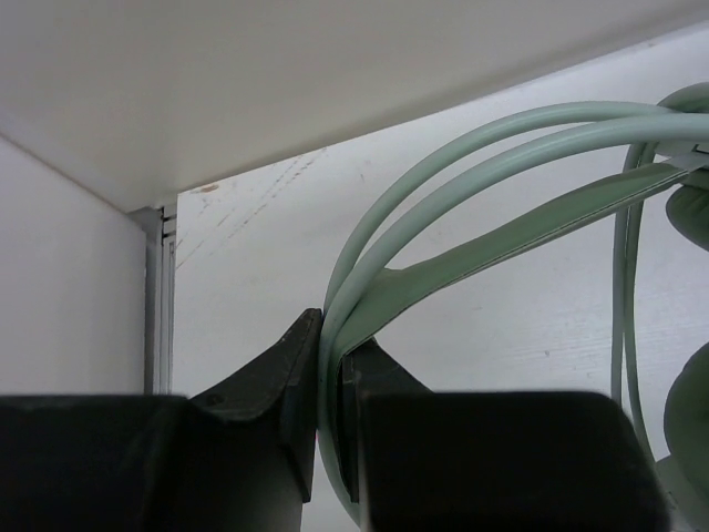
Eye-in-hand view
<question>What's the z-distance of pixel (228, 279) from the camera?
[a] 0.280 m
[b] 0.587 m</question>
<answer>b</answer>
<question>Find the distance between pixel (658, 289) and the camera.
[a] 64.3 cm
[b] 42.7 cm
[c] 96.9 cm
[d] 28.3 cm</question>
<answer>b</answer>
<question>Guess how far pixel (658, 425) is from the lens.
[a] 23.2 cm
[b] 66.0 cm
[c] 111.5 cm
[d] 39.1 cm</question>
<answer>d</answer>
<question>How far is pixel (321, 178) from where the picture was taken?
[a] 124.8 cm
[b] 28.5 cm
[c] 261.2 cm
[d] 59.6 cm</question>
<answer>d</answer>
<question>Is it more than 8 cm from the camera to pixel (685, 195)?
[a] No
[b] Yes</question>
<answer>b</answer>
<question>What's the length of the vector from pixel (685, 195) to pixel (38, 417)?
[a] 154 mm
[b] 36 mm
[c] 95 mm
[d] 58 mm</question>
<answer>a</answer>
